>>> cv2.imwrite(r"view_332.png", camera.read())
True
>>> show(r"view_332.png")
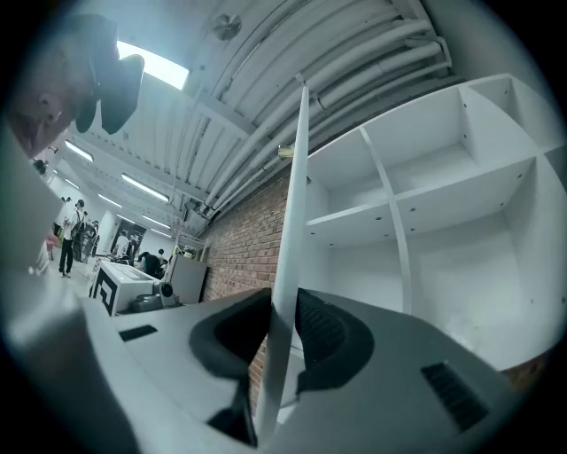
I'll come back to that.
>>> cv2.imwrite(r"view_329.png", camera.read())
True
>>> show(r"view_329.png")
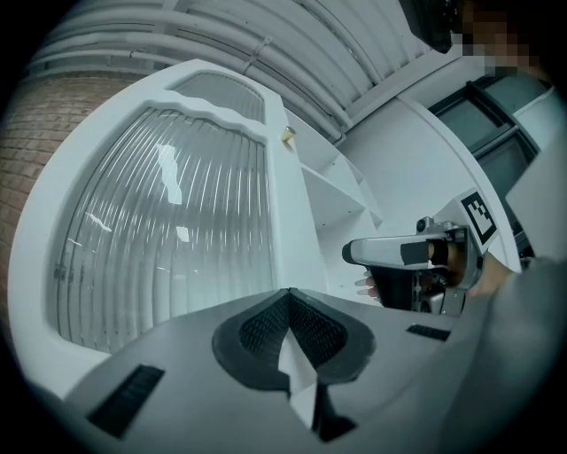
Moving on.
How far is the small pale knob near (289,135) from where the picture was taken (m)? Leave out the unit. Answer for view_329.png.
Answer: 0.18
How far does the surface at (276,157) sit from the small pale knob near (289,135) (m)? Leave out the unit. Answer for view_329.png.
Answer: 0.05
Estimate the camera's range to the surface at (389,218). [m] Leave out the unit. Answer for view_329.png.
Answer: 0.83
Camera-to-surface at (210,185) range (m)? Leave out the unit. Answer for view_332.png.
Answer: 2.34
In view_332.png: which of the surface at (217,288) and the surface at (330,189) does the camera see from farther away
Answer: surface at (217,288)
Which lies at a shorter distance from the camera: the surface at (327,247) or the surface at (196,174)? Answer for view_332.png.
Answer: surface at (327,247)
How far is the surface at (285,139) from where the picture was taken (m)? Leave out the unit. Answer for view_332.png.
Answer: 1.00
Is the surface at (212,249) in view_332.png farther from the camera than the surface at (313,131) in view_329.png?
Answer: yep
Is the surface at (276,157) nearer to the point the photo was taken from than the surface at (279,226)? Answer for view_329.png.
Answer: nope
